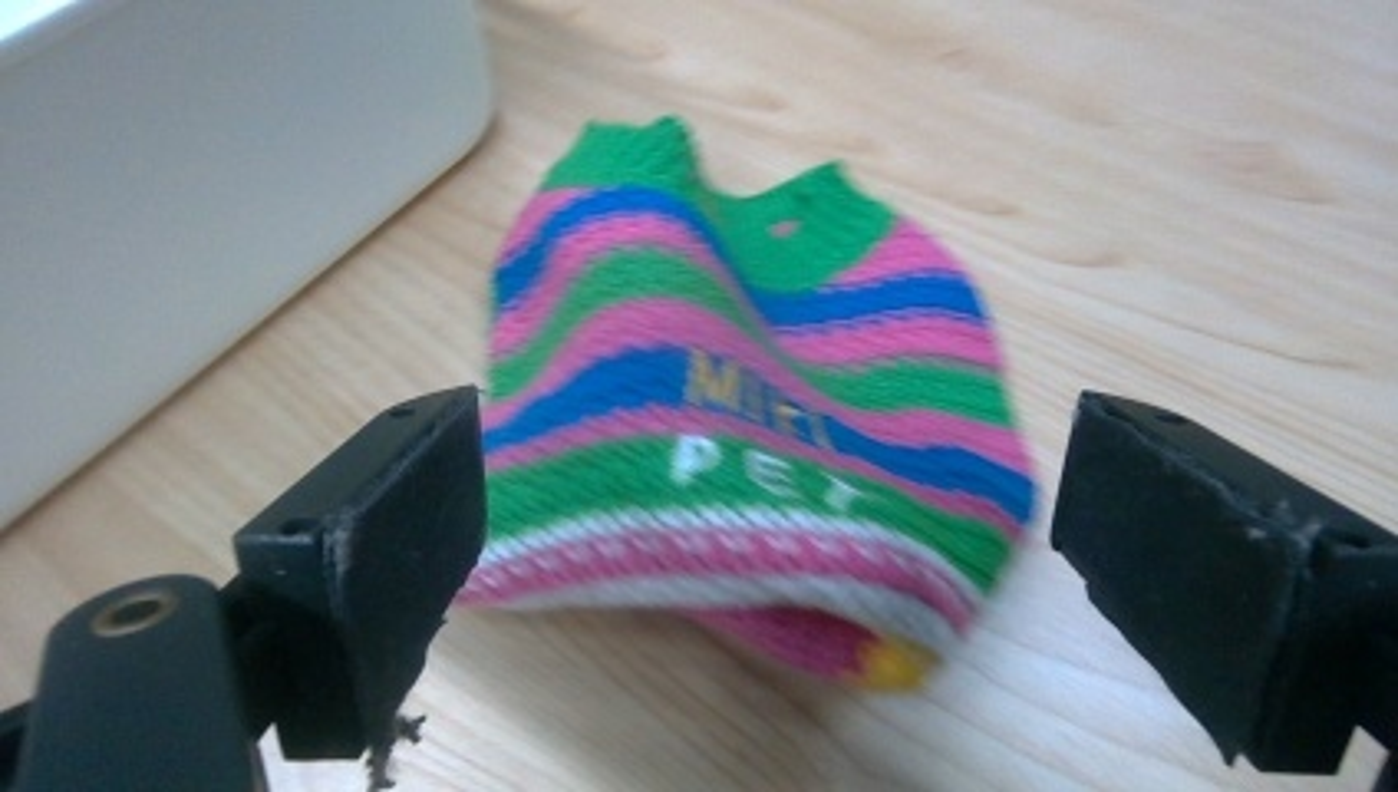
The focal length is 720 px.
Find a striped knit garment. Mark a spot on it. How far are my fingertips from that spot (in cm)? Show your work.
Where the fingertips would meet: at (754, 437), depth: about 11.2 cm
Striped knit garment: at (759, 466), depth: about 12.0 cm
Forward = object depth - fingertip depth = 12.0 - 11.2 = 0.8 cm
Right of the fingertips: about 0.2 cm
Down from the fingertips: about 0.5 cm
Total distance = sqrt(forward^2 + right^2 + down^2) = sqrt(0.8^2 + 0.2^2 + 0.5^2) = 1.0 cm
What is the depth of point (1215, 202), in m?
0.22
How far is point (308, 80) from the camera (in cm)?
16.3
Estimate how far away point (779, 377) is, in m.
0.15
